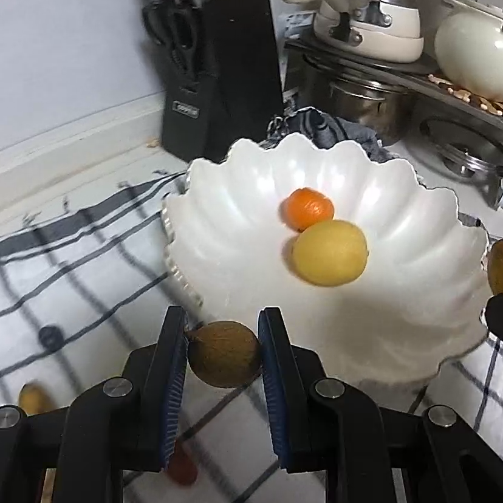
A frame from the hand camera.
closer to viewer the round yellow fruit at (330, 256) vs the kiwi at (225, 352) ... the kiwi
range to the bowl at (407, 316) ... 28.6 centimeters
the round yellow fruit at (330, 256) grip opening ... 6.4 centimeters
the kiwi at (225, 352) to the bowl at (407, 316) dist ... 24.2 centimeters
